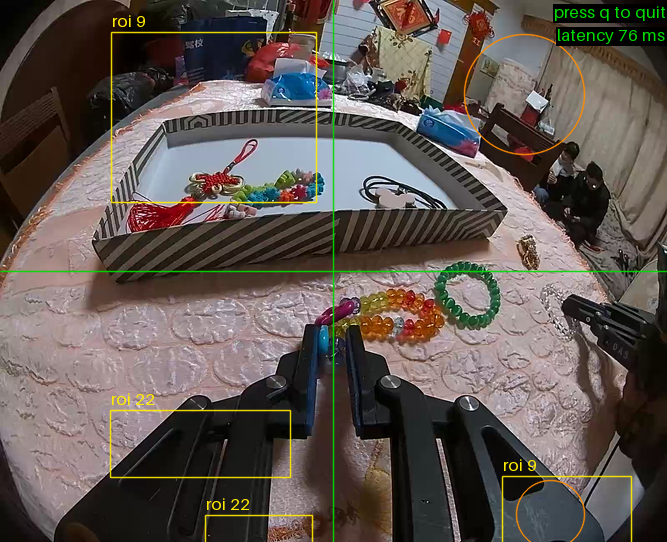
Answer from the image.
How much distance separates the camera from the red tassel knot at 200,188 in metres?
I'd estimate 0.184 m.
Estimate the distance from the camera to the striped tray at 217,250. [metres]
Roughly 0.133 m.
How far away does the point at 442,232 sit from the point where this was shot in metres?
Approximately 0.190 m.
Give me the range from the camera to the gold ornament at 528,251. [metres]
The depth is 0.220 m.
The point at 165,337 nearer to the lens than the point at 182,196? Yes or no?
yes
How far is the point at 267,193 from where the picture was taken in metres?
Its depth is about 0.187 m.
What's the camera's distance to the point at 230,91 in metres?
Roughly 0.479 m from the viewpoint.
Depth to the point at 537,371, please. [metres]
Somewhere near 0.132 m.
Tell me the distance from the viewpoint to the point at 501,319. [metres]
I'd estimate 0.161 m.
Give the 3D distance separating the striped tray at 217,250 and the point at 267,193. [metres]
Estimated: 0.075 m.
